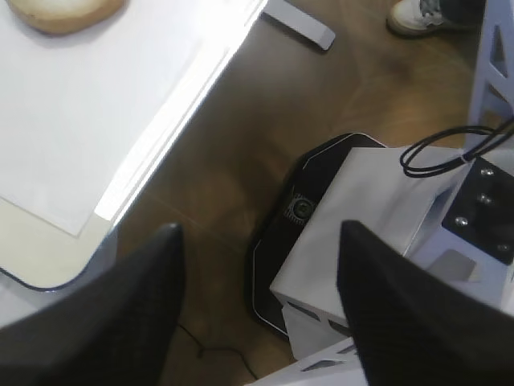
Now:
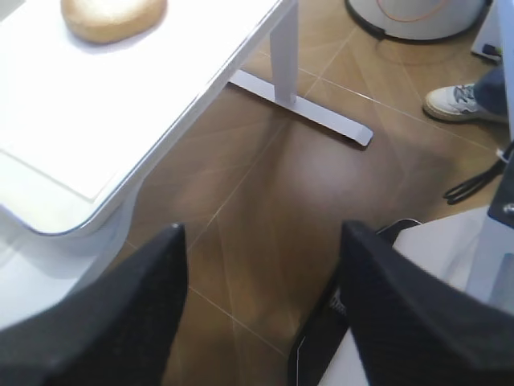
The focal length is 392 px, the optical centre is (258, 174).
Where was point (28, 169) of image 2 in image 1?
[4, 200]
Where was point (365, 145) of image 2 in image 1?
[326, 49]
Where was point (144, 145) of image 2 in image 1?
[128, 180]
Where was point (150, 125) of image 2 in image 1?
[131, 150]
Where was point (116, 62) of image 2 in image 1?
[80, 62]
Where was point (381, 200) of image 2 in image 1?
[336, 108]
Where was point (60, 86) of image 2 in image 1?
[19, 93]
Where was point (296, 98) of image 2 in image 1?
out of view
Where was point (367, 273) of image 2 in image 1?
on the gripper
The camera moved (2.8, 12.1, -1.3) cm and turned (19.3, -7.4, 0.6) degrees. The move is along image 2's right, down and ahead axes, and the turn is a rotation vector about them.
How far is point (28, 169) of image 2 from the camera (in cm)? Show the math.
In image 1: (4, 200)
Lens distortion: small
With the camera's turn undone = (4, 200) rotated by (-19.3, 7.4, -0.6) degrees = (55, 336)
Disparity in y = 336 - 169 = 167 px
Pixels from centre = 336 - 174 = 162 px
Depth = (focal length * move down - pixels from centre * move ahead) / disparity = (392 * 12.1 - 162 * (-1.3)) / 167 = (4743.2 - (-210.6)) / 167 = 4953.8 / 167 = 29.7 cm
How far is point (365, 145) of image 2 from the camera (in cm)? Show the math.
In image 1: (326, 49)
Lens distortion: small
With the camera's turn undone = (326, 49) rotated by (-19.3, 7.4, -0.6) degrees = (375, 183)
Disparity in y = 183 - 145 = 38 px
Pixels from centre = 183 - 174 = 9 px
Depth = (focal length * move down - pixels from centre * move ahead) / disparity = (392 * 12.1 - 9 * (-1.3)) / 38 = (4743.2 - (-11.7)) / 38 = 4754.9 / 38 = 125.1 cm
